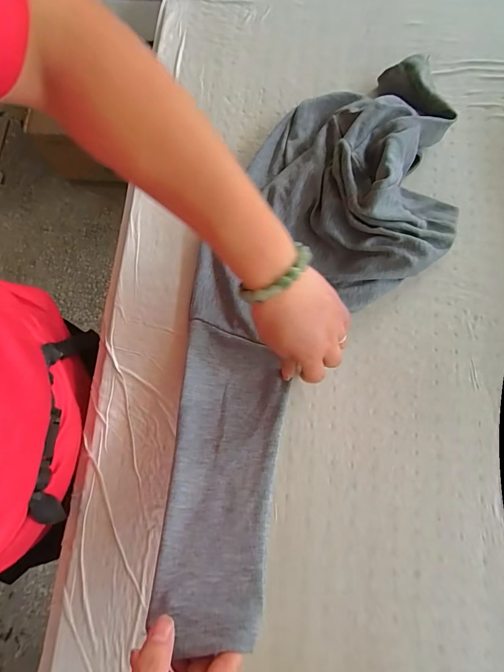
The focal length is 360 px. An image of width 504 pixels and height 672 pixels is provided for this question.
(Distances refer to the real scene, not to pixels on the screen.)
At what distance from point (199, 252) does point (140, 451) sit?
10.19 inches

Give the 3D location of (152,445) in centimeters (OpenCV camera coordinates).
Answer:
(-11.9, 13.3, 43.3)

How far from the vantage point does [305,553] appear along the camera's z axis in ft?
1.324

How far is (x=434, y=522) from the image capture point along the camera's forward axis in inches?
16.13

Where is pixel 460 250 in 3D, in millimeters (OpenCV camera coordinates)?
(279, -114, 486)

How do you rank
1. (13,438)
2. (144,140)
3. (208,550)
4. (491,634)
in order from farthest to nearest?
(491,634)
(208,550)
(13,438)
(144,140)

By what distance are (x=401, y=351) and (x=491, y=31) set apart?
0.524m

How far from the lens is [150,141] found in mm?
255

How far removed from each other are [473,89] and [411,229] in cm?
28.5

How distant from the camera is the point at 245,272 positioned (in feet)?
1.060

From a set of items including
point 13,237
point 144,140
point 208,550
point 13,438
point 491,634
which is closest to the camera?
point 144,140

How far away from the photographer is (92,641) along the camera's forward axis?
385 mm

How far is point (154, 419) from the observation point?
44.0 cm

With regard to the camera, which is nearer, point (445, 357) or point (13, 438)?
point (13, 438)

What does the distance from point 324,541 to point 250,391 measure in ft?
0.628

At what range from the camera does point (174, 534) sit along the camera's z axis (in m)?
0.326

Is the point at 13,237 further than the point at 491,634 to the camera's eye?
Yes

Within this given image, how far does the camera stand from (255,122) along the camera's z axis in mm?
533

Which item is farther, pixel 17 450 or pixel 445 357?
pixel 445 357

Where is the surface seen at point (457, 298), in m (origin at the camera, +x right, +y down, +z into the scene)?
(0.267, -0.048, 0.470)

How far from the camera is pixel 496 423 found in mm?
435

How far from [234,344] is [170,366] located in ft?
0.282

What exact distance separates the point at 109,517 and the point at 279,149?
0.512m
